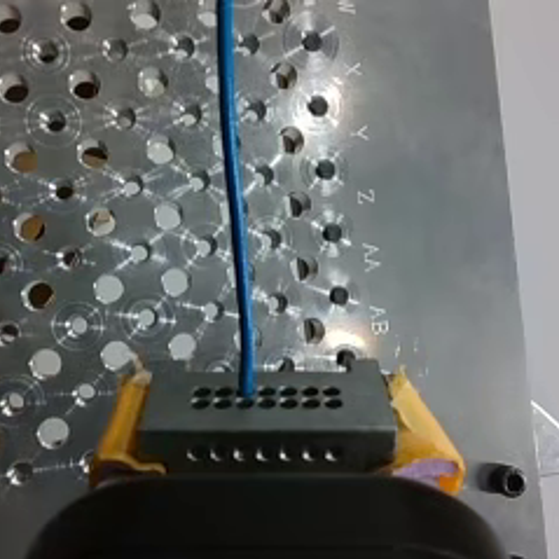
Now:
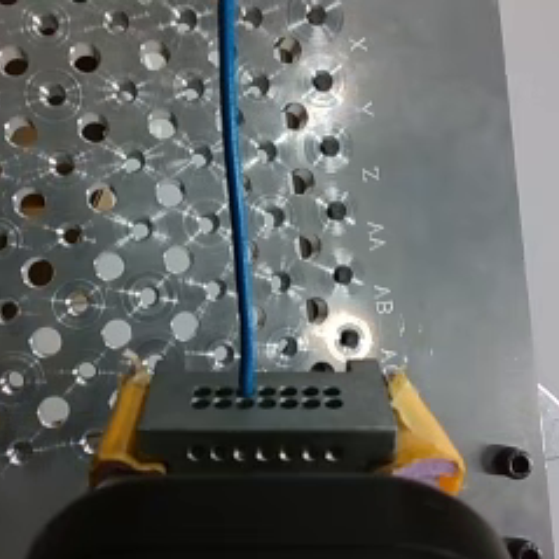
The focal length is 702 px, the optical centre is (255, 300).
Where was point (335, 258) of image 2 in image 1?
[331, 280]
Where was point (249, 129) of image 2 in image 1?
[245, 154]
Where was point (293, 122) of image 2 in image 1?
[290, 146]
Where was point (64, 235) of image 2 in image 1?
[63, 258]
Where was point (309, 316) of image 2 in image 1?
[306, 337]
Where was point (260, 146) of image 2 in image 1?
[257, 169]
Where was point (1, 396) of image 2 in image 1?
[1, 417]
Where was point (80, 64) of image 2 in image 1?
[79, 91]
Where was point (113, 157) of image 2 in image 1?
[112, 183]
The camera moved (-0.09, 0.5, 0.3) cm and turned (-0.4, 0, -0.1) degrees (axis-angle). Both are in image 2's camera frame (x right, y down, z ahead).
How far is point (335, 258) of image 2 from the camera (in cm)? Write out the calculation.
In image 1: (331, 280)
Lens distortion: small
With the camera's turn undone = (331, 280) rotated by (0.4, 0, 0.1) degrees = (331, 275)
Disparity in y = 275 - 258 = 17 px
Pixels from centre = 275 - 300 = -25 px
Depth = (focal length * move down - pixels from centre * move ahead) / disparity = (702 * 0.5 - (-25) * 0.3) / 17 = (351 - (-7.5)) / 17 = 358.5 / 17 = 21.1 cm
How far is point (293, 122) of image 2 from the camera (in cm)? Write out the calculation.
In image 1: (290, 146)
Lens distortion: small
With the camera's turn undone = (290, 146) rotated by (0.4, 0, 0.1) degrees = (290, 141)
Disparity in y = 141 - 122 = 19 px
Pixels from centre = 141 - 300 = -159 px
Depth = (focal length * move down - pixels from centre * move ahead) / disparity = (702 * 0.5 - (-159) * 0.3) / 19 = (351 - (-47.7)) / 19 = 398.7 / 19 = 21.0 cm
